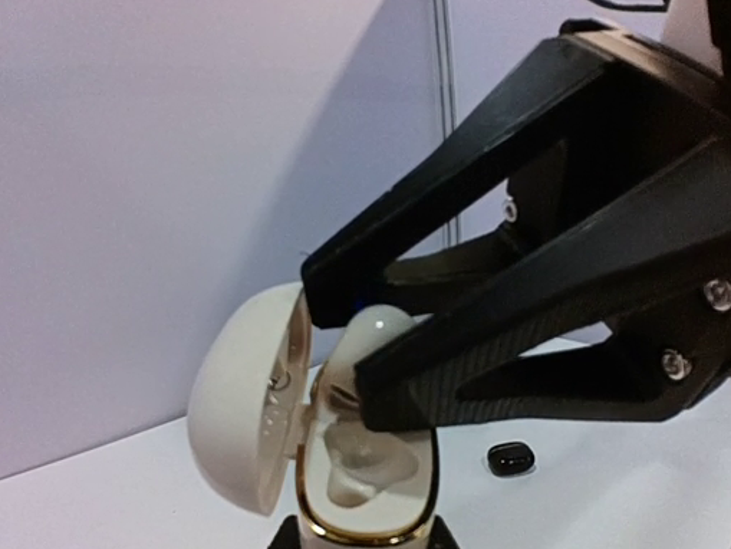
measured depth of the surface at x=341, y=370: 83 mm.
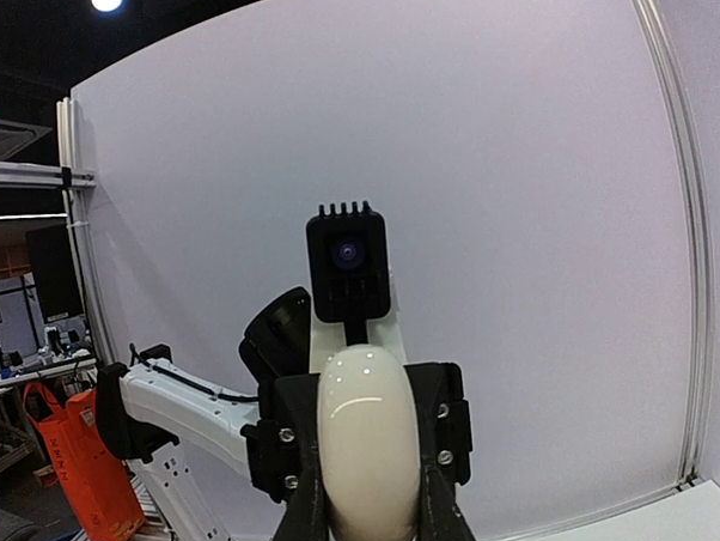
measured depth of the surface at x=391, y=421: 82 mm.
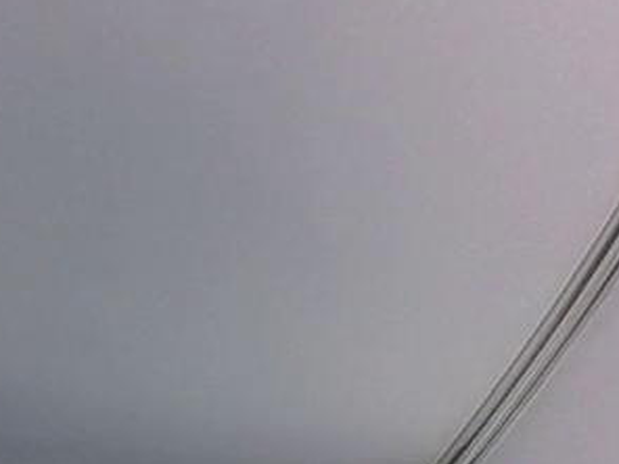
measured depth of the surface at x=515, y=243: 653 mm.
